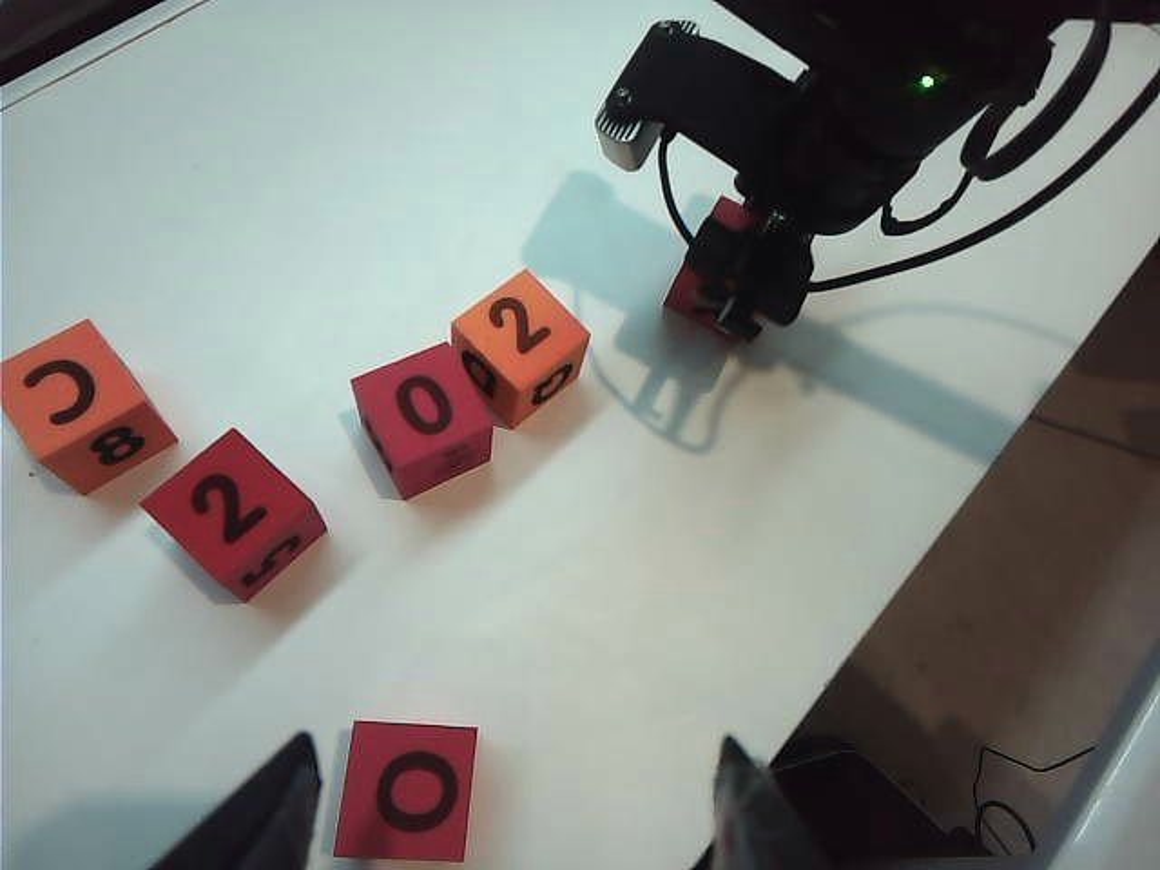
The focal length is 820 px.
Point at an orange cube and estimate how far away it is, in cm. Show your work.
Position in the image: (78, 406)
Edge pixels: (39, 345), (120, 472)
Span in the image = √((120 - 39)² + (472 - 345)²) = 151 px
Real span ≈ 6.7 cm
Distance = focal length · real span / span in the image = 820 · 6.7 / 151 = 36.4 cm
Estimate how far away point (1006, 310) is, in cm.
53.3
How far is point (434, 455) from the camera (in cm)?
38.7
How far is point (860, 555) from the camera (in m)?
0.454
